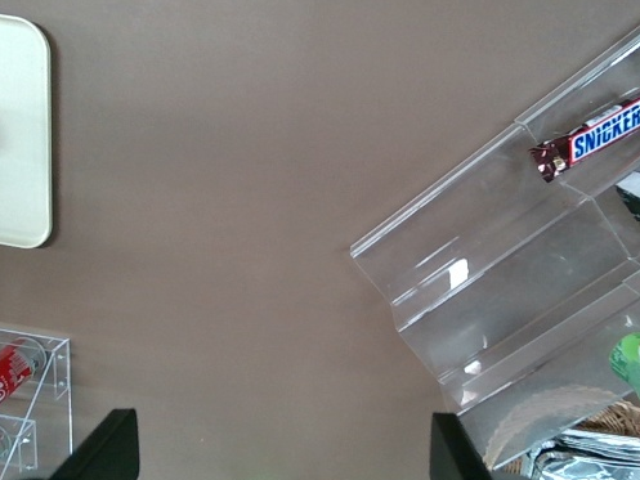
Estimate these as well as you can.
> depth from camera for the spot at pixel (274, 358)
25.8 inches
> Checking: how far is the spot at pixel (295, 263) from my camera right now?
24.1 inches
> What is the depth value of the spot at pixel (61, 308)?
26.0 inches
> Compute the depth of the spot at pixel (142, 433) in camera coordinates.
27.8 inches
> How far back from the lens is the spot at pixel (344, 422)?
26.6 inches
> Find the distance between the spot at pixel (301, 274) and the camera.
24.2 inches
